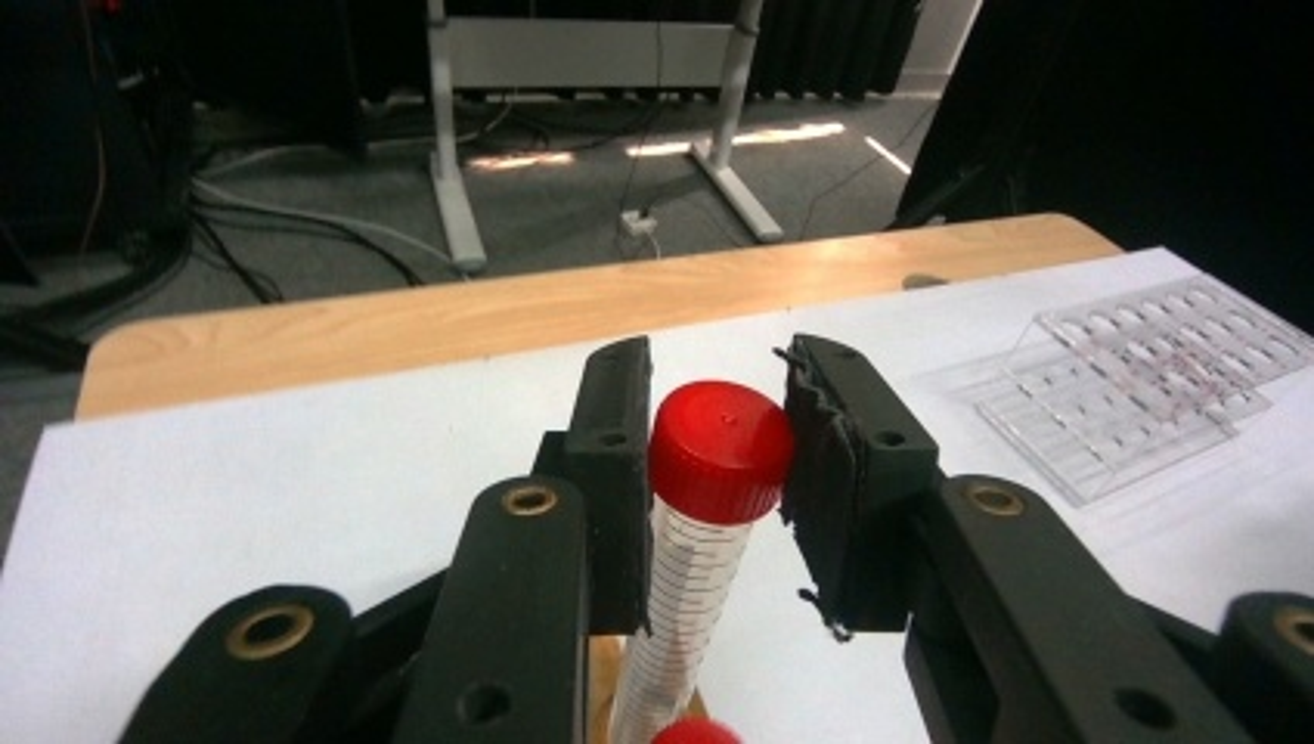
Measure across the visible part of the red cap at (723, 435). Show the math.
Actual size ≈ 2.1 cm
Edges: (698, 519), (739, 386)
Apparent size = √((739 - 698)² + (519 - 386)²) = 139 px
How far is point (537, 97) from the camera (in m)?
2.132
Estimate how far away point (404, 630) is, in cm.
6.5
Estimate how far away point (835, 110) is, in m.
2.437
